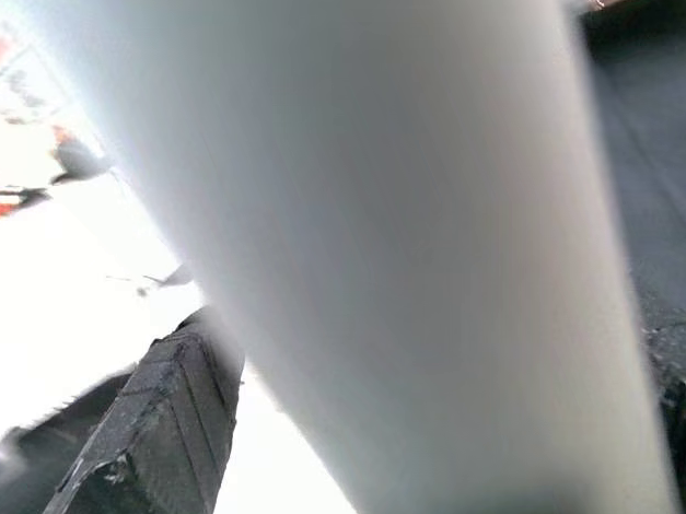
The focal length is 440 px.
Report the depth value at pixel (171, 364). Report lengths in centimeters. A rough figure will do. Approximately 7 cm.
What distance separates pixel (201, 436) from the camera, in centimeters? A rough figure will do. Maybe 7 cm.
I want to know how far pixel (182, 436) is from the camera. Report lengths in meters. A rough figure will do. Its depth is about 0.07 m.
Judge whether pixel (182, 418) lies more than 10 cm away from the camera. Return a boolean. false
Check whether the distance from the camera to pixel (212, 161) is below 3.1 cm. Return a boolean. false
